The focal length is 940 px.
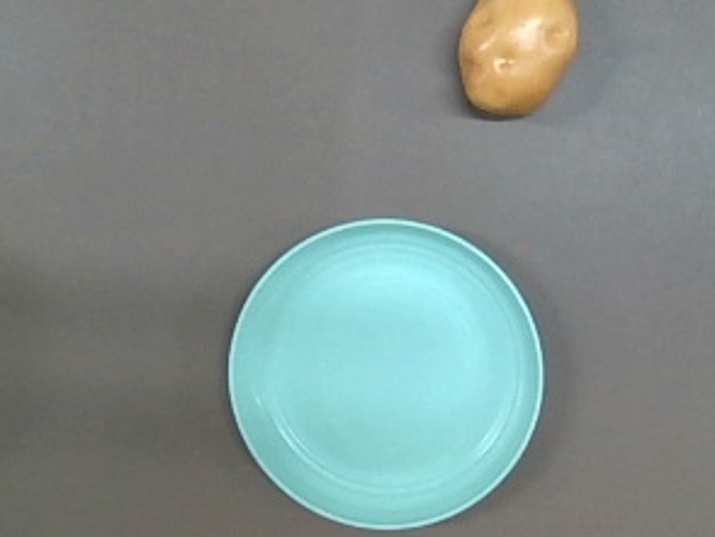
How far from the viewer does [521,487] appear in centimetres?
61.2

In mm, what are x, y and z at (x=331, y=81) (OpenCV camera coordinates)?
(-15, -120, 609)

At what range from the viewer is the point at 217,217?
0.626m

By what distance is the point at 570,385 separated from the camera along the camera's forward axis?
0.602m

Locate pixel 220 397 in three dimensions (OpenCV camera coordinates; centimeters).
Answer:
(-8.9, 8.5, 63.5)

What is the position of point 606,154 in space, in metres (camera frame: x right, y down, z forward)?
(0.160, -0.074, 0.589)

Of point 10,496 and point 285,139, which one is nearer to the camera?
point 285,139

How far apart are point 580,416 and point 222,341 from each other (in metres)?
0.240

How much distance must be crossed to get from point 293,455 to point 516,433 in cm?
14.6

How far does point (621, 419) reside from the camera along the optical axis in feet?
1.967

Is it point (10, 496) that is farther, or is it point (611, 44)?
point (10, 496)

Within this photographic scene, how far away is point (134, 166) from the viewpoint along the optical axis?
0.631m

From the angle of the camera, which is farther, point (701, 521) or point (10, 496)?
point (10, 496)

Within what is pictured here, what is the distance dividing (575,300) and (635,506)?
144 mm

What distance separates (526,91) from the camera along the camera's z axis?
54.8 cm

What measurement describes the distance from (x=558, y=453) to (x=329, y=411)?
152mm

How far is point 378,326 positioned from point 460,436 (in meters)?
0.089

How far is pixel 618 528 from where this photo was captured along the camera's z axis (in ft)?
1.985

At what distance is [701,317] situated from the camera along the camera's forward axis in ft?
1.929

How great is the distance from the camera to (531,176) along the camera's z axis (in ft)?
1.956

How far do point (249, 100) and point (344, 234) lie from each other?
0.108 meters
